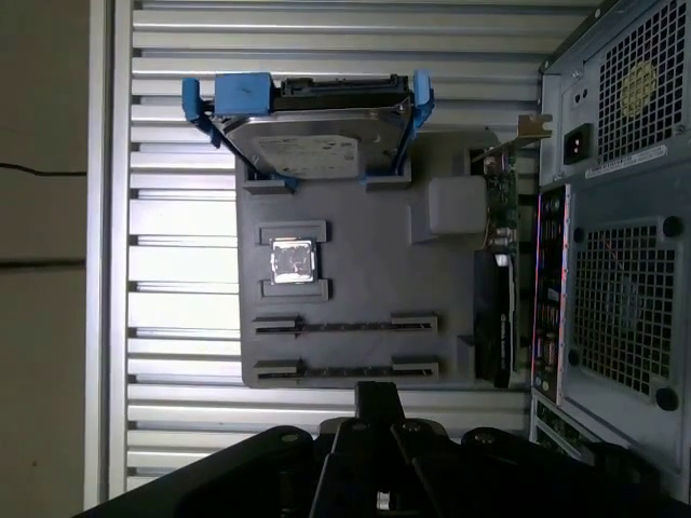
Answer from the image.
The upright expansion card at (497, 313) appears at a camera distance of 279 mm.
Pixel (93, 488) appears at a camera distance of 362 mm.
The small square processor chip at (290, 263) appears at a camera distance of 340 mm.
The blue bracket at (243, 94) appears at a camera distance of 199 mm.
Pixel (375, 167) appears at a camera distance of 309 mm.
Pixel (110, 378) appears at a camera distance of 362 mm.
